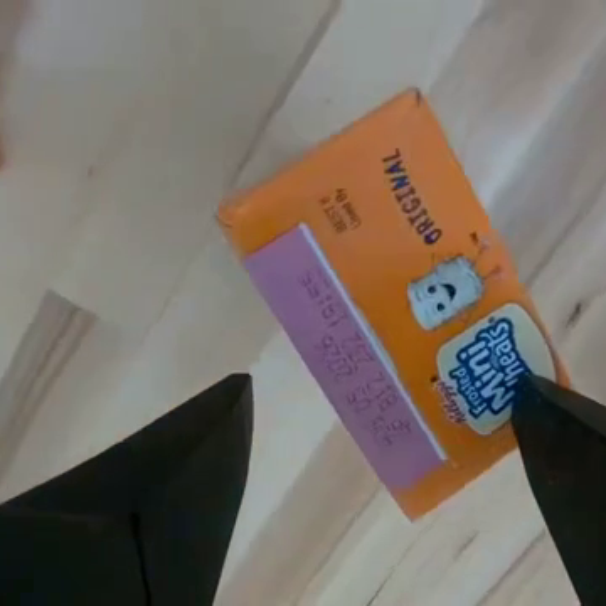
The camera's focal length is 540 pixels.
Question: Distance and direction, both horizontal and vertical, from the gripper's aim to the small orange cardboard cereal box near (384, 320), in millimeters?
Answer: 2 mm to the left, then 17 mm up

